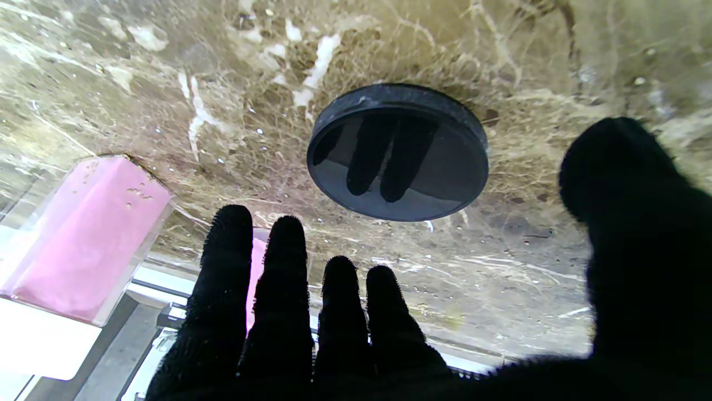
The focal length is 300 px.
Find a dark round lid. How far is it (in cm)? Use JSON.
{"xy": [396, 153], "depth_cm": 14.0}
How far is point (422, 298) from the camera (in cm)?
32.5
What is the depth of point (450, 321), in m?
0.375
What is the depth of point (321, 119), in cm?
14.1
